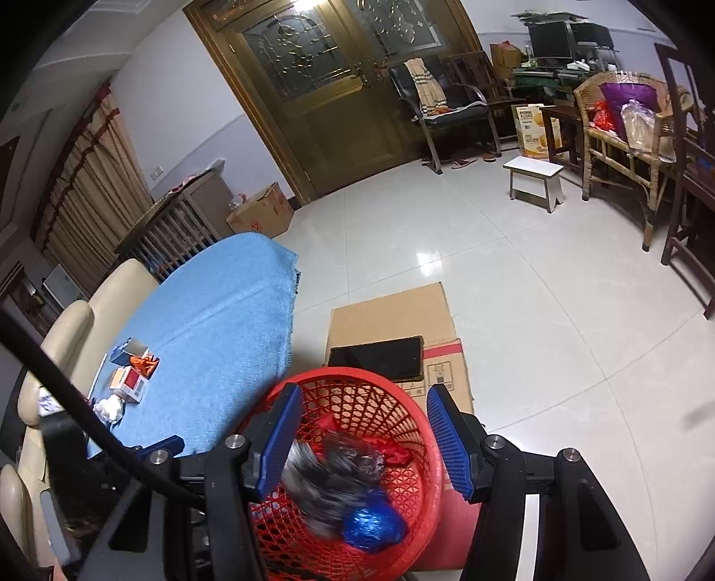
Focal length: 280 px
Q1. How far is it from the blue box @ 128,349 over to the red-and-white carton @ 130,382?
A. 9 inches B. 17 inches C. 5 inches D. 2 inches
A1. C

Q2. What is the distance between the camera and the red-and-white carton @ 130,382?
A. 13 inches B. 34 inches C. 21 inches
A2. A

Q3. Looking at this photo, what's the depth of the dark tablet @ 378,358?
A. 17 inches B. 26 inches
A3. A

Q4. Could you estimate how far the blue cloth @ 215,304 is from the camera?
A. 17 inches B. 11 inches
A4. A

